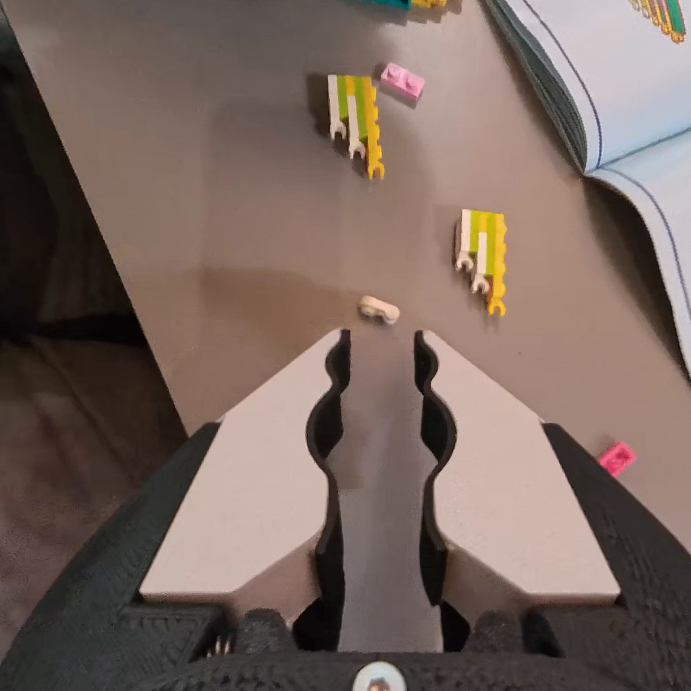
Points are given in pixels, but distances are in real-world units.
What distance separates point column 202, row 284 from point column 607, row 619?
15.0 centimeters
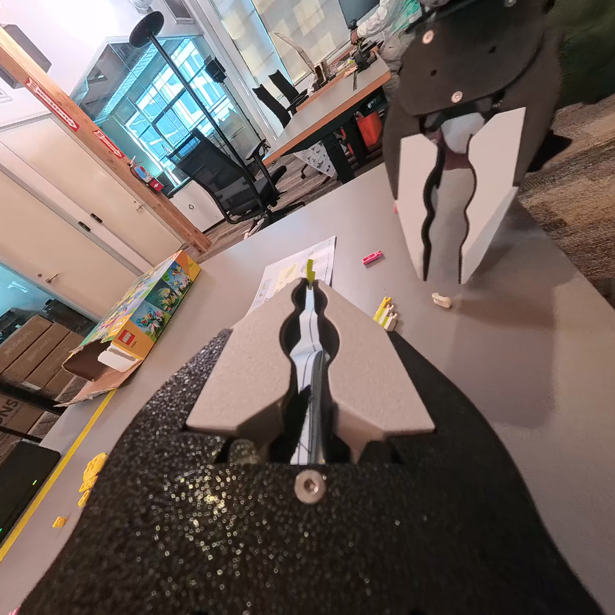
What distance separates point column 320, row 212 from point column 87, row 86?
560.9 centimeters
